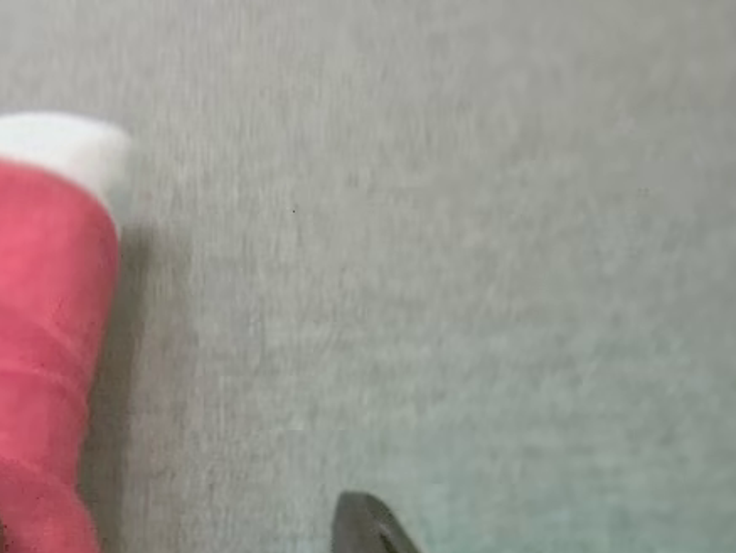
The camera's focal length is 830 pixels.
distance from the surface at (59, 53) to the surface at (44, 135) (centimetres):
9.5
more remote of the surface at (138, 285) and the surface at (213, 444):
surface at (138, 285)
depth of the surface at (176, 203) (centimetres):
17.7
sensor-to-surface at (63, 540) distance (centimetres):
9.8
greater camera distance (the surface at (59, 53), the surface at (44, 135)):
surface at (59, 53)
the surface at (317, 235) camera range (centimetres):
16.6
